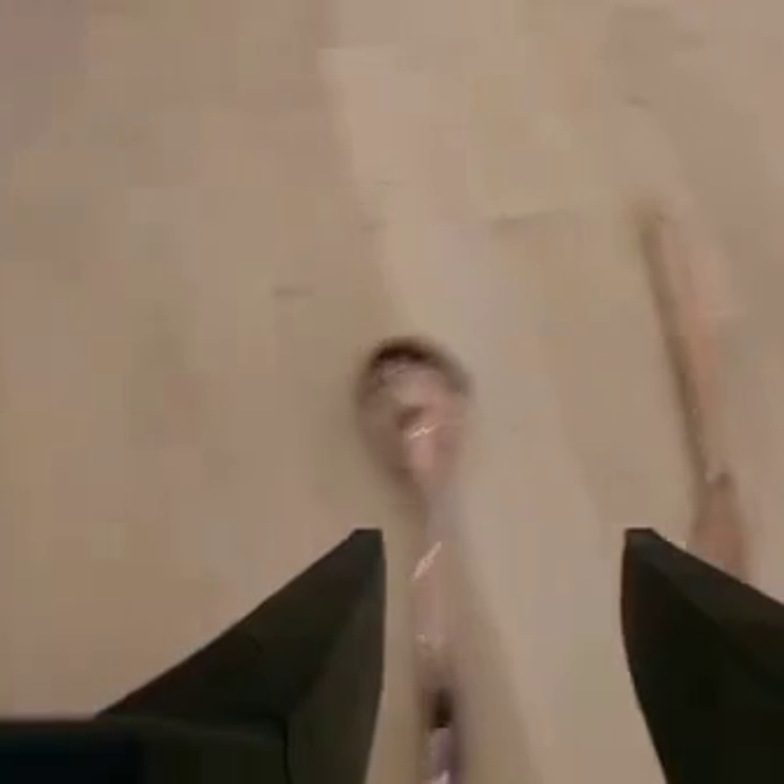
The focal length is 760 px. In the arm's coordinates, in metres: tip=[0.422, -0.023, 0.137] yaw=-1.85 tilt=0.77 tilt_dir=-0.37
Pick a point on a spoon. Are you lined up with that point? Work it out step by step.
Spoon: pixel (421, 421)
Spot straight below the gripper: (421, 657)
Offset right in the image ≈ -0.001 m
Offset up in the image ≈ 0.080 m
Image right, in the arm's axes = (cos(yaw), sin(yaw)) = (cos(-1.85), sin(-1.85)) = (-0.276, -0.961)
Image up, in the arm's axes = (-sin(yaw), cos(yaw)) = (0.961, -0.276)
Move = offset right * image right + offset up * image up = -0.001 * (-0.276, -0.961) + 0.080 * (0.961, -0.276) = (0.077, -0.021) m
New position = tip + move = (0.422, -0.023) + (0.077, -0.021) = (0.499, -0.044) m
Length of the move = sqrt(0.077^2 + (-0.021)^2) = 0.080 m
Lined up (within 0.02 m)? 0.080 >= 0.02, so no
